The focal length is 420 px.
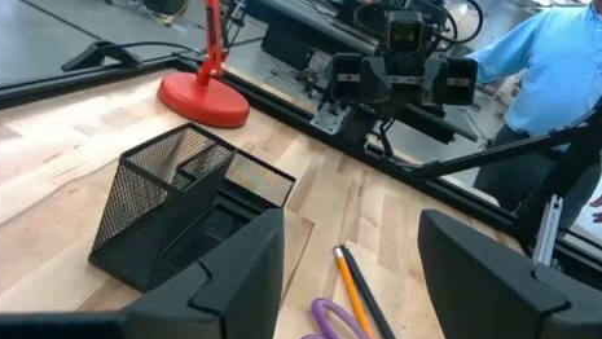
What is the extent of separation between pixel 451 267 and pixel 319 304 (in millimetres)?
318

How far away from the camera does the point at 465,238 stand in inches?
3.35

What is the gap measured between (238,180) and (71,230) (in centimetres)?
22.2

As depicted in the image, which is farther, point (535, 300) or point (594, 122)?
point (594, 122)

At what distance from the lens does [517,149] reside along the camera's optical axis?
76.8 centimetres

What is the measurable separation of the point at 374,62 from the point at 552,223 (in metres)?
0.442

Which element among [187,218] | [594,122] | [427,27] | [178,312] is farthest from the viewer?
[594,122]

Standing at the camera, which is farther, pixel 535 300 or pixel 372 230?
pixel 372 230

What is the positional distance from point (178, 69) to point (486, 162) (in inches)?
25.61

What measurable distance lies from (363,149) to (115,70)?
0.456 m

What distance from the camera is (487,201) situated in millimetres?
828

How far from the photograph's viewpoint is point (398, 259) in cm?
51.8

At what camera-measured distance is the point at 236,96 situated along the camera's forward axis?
78.7cm

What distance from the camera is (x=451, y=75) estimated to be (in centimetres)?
52.6

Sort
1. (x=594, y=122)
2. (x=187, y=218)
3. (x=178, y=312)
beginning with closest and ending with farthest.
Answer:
(x=178, y=312) < (x=187, y=218) < (x=594, y=122)

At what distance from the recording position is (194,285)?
2.65 inches

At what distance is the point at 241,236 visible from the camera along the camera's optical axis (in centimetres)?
8.9

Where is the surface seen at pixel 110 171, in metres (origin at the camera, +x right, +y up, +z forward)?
(-0.209, -0.002, 0.468)

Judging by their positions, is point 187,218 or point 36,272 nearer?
point 36,272

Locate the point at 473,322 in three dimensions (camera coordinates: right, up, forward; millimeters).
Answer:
(32, -29, 78)

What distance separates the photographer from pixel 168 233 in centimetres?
37.4

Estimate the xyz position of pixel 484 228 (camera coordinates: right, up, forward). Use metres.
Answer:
(0.339, -0.108, 0.764)

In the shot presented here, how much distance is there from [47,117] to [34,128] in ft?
0.129
